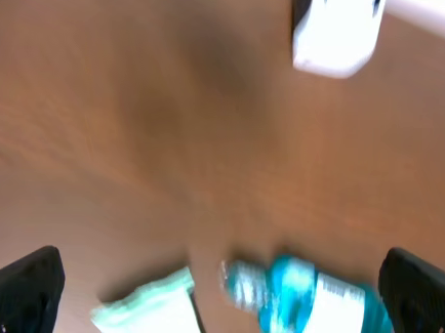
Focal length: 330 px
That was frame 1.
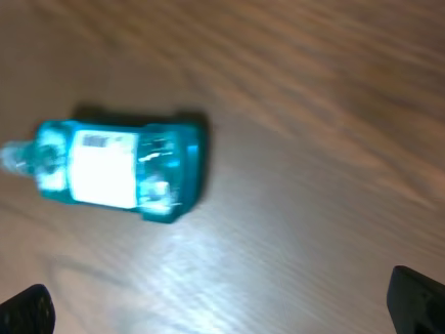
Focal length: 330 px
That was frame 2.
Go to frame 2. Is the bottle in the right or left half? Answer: left
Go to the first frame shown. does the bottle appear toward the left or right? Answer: right
